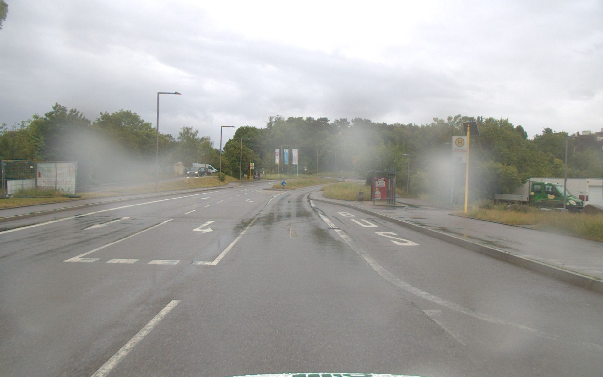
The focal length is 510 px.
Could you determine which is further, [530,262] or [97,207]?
[97,207]

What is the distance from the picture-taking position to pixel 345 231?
49.3 ft

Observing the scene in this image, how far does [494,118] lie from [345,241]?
2109 inches

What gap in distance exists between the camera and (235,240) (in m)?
12.5

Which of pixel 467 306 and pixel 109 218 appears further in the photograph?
pixel 109 218

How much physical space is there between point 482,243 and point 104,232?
369 inches

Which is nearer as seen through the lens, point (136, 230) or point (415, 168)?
point (136, 230)

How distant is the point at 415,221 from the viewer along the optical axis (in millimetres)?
18021

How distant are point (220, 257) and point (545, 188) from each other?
33.6 meters

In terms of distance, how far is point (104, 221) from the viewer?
15.5 metres

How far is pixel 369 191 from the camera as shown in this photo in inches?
1676

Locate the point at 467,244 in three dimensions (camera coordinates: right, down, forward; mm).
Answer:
(3894, 1373, 12266)

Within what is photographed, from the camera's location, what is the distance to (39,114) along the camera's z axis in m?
44.5

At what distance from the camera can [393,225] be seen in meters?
17.2

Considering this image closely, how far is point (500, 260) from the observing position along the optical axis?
9.73 m

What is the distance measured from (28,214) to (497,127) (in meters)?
54.5

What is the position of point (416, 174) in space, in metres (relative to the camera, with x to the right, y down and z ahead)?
(11.31, -1.04, 51.99)

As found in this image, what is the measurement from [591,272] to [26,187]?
27.6 m

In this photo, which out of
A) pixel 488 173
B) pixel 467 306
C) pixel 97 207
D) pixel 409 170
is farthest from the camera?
pixel 409 170

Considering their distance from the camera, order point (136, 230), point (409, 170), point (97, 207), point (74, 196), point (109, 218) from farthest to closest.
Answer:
point (409, 170) > point (74, 196) > point (97, 207) > point (109, 218) > point (136, 230)

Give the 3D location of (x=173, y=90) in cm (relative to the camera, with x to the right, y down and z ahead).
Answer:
(-1138, -780, 4347)

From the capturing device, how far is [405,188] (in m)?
58.5

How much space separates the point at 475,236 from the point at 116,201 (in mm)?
18354
